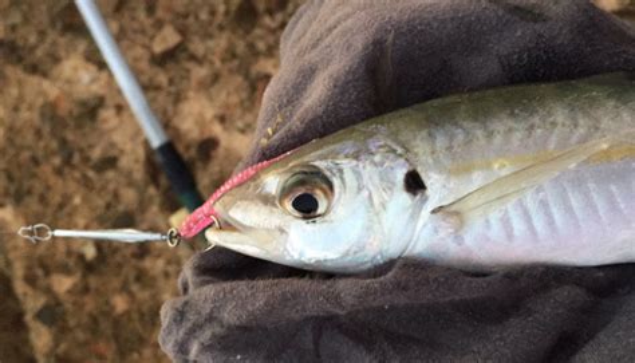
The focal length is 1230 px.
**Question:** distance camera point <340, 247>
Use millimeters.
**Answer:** The depth is 349 mm.

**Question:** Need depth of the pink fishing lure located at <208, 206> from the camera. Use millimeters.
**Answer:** The camera is 371 mm from the pink fishing lure located at <208, 206>.

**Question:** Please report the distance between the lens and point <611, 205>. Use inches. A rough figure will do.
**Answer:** 14 in or so.

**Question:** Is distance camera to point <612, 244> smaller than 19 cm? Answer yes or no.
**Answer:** no

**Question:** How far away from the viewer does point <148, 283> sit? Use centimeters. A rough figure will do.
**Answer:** 55 cm, roughly.

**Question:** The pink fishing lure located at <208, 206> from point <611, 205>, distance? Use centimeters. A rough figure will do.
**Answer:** Approximately 12 cm.

